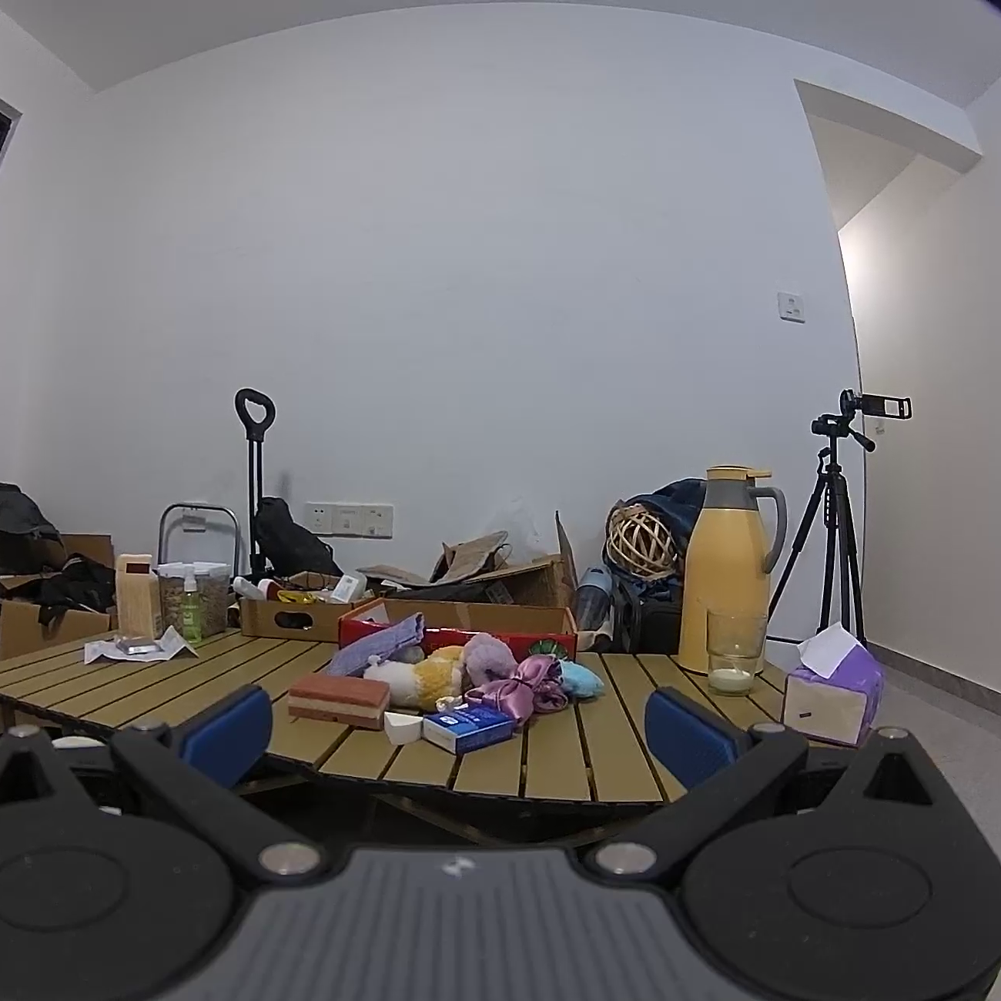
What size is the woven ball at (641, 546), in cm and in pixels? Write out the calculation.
Actual span ≈ 18.0 cm
Edges: (641, 505), (641, 578)
Span in pixels = 578 − 505 = 73 px
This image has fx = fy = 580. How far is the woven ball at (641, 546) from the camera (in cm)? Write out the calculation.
Distance = focal length × actual span / span in pixels = 580 × 18.0 / 73 = 143.0 cm
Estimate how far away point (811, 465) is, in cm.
142.4
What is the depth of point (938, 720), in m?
1.757
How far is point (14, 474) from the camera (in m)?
1.701
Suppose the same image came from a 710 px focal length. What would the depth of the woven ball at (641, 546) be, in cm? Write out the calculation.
Distance = focal length × actual span / span in pixels = 710 × 18.0 / 73 = 175.1 cm
